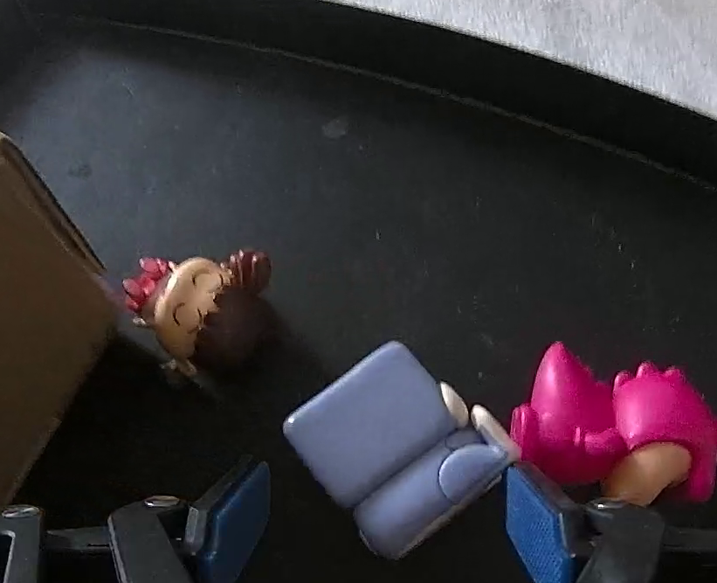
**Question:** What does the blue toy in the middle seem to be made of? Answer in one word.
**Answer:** Plastic

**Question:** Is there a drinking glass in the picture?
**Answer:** No, there is no drinking glass in view.

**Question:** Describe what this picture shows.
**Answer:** A gripper with blue pads reaches over a dark surface holding a blue toy, a bright pink toy and a small figure with a smiling face, with a brown box-like object at the left.

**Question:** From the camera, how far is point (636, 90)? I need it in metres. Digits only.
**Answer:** 0.208

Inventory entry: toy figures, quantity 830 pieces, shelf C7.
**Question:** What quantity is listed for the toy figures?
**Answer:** 830 pieces

